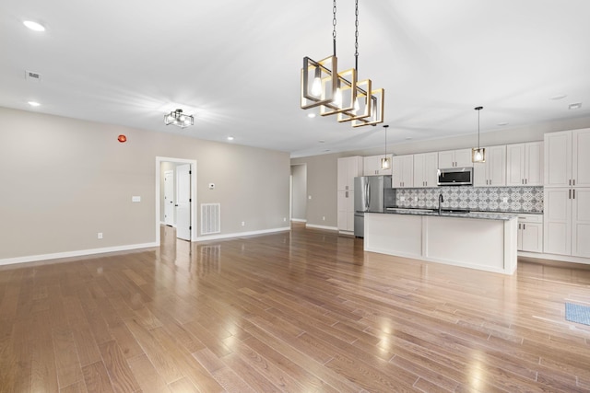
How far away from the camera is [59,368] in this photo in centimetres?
191

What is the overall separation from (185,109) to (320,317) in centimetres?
406

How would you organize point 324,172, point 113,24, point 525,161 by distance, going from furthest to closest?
point 324,172 > point 525,161 > point 113,24

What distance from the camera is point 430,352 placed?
2.12 meters

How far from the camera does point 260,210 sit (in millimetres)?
8508

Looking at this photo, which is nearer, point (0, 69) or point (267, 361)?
point (267, 361)

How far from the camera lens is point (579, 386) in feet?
5.82

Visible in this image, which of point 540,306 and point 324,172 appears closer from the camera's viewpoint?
point 540,306

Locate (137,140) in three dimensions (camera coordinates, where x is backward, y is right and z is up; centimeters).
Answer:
(-602, -361, 129)

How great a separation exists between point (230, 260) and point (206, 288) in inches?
57.7

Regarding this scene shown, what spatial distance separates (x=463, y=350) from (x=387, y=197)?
223 inches

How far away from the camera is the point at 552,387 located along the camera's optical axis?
1762 mm

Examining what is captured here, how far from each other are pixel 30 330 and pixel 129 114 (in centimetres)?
380

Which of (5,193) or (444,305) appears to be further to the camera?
(5,193)

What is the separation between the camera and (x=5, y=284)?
3586 mm

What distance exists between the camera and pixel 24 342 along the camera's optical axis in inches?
87.7

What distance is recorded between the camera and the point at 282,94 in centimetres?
395

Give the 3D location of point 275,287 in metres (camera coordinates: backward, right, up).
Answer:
(-3.58, -0.27, -1.25)

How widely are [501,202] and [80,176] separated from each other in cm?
910

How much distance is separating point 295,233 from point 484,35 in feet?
22.7

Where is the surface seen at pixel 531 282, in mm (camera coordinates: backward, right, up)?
(-3857, 3476, -1260)

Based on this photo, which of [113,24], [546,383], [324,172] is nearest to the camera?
[546,383]

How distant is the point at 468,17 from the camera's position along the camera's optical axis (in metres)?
2.23
